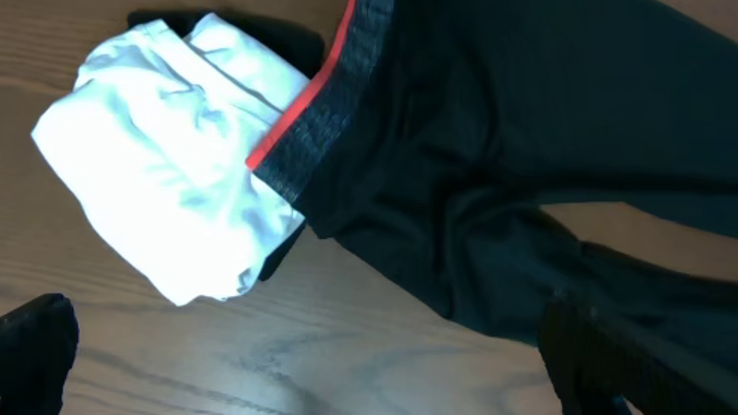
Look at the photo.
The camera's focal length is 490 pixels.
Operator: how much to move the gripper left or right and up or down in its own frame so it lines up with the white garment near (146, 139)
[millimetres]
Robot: 127 mm left and 92 mm down.
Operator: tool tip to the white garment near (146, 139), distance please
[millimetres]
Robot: 315 mm.
